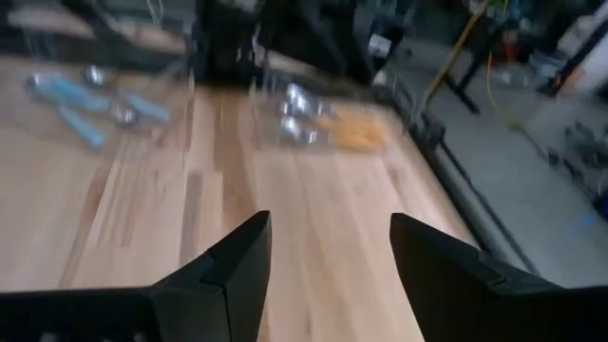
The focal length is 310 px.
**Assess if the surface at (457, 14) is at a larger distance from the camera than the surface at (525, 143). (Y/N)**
N.

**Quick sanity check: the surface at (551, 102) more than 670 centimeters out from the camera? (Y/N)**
N.

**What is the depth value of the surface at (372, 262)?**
38.0 centimeters from the camera.

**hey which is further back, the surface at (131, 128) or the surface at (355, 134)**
The surface at (355, 134), I'd say.

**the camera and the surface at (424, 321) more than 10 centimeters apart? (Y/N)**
N.

